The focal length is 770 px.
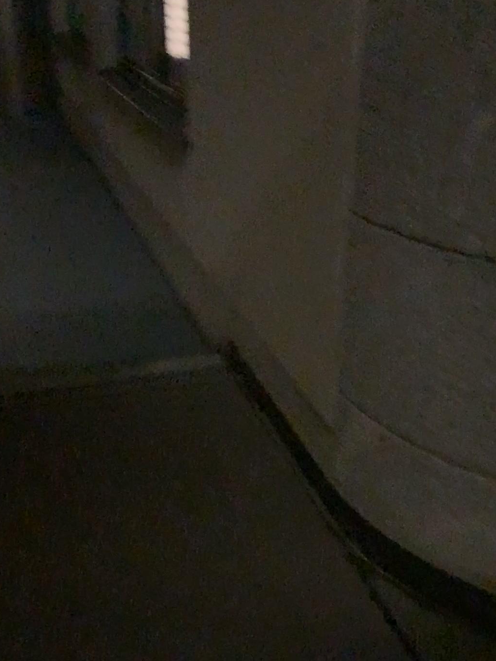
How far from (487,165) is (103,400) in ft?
6.02

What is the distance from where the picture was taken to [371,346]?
192cm

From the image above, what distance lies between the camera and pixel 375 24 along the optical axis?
169 cm

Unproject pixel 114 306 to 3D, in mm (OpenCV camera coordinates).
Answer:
(-640, -114, 3740)

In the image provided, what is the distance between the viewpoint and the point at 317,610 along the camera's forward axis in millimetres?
1952

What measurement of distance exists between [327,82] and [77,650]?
1.51 m

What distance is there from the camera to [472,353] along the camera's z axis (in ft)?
5.52

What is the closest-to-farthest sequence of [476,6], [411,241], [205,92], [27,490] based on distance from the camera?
[476,6]
[411,241]
[27,490]
[205,92]

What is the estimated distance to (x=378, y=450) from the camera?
6.51ft

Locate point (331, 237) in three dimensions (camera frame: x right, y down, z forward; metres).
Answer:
(0.22, -0.24, 2.00)

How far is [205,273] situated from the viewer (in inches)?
133

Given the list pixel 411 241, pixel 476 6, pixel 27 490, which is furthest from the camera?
pixel 27 490

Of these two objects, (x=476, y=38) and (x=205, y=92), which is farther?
(x=205, y=92)

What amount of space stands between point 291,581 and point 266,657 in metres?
0.26

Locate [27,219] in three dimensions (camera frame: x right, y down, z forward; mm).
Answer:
(-1405, -706, 5027)

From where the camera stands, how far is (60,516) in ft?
7.60

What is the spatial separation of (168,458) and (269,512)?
0.44 meters

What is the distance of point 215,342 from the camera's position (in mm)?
3316

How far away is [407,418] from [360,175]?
597 millimetres

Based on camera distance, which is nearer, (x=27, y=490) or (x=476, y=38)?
(x=476, y=38)

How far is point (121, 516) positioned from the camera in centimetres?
231

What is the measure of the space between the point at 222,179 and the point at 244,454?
1.04m
